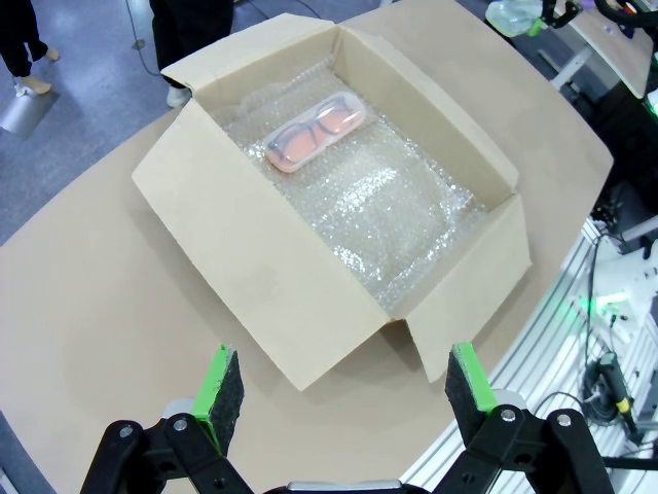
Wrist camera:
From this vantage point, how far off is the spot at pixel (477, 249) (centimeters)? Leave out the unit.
40.9
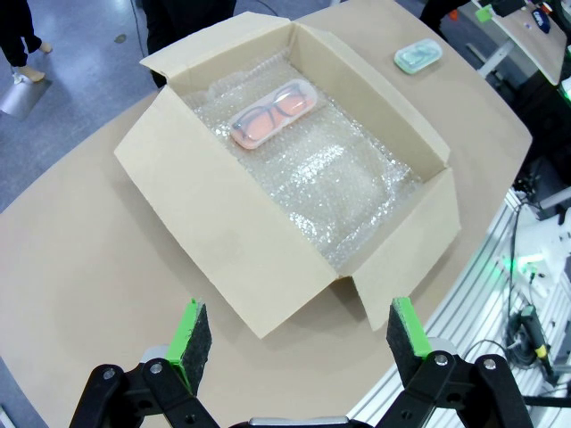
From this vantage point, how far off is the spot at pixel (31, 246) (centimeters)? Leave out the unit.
38.6
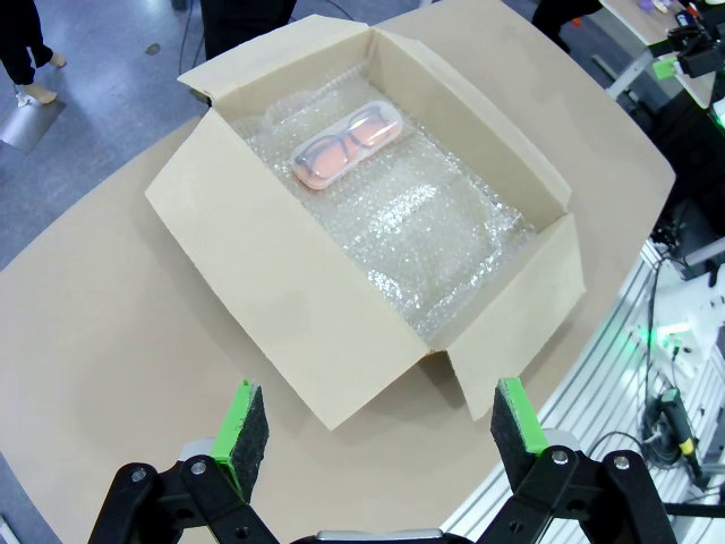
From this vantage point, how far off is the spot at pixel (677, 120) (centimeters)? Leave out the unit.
142.3
